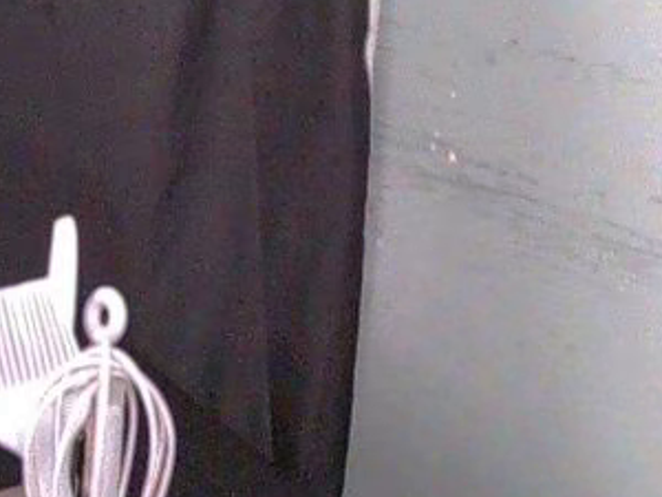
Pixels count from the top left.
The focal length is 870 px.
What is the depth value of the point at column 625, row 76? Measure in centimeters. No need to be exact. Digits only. 70
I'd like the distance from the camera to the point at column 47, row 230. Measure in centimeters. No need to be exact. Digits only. 86
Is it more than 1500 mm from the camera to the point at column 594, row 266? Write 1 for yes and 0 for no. 0
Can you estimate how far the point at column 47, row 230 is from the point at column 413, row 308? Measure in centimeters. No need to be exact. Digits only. 39
